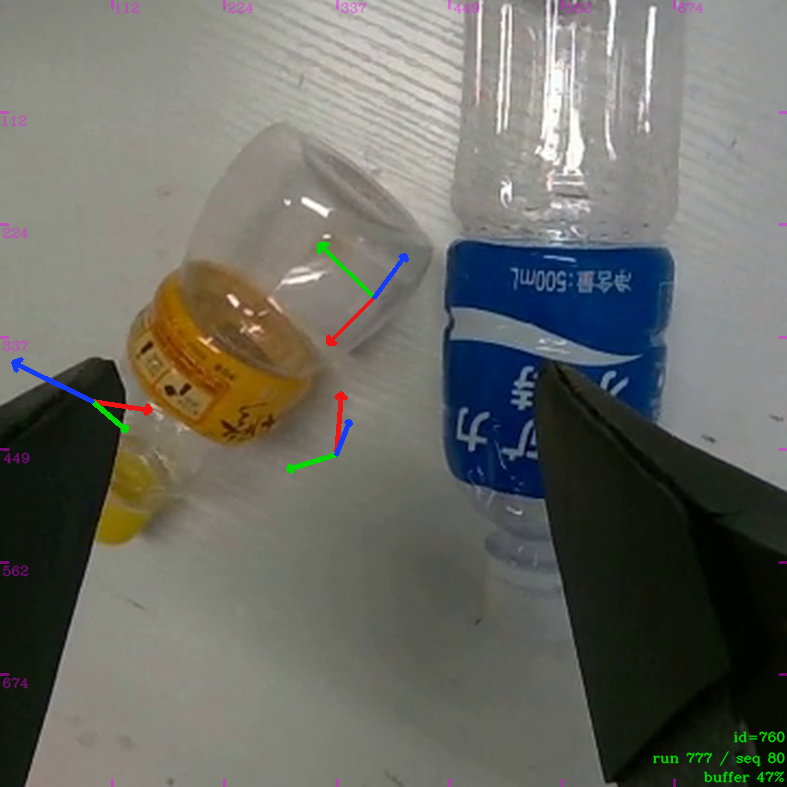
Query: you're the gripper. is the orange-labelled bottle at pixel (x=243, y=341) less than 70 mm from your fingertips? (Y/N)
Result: N
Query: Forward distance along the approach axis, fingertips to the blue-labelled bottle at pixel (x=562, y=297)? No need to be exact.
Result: Roughly 56 mm
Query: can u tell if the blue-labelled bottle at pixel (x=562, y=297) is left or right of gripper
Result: Right
